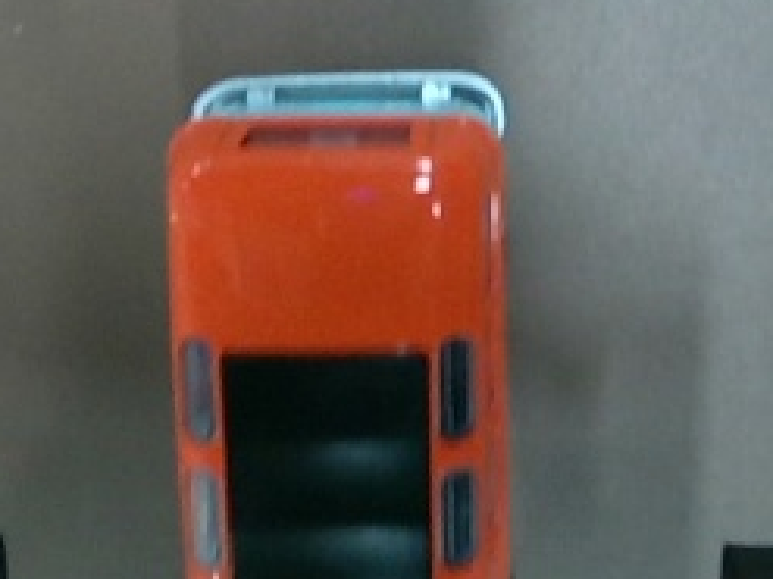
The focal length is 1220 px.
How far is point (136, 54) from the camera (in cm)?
20.6
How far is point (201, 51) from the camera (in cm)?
20.6
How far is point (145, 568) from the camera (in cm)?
21.7
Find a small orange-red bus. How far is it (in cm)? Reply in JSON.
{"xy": [339, 192], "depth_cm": 14.6}
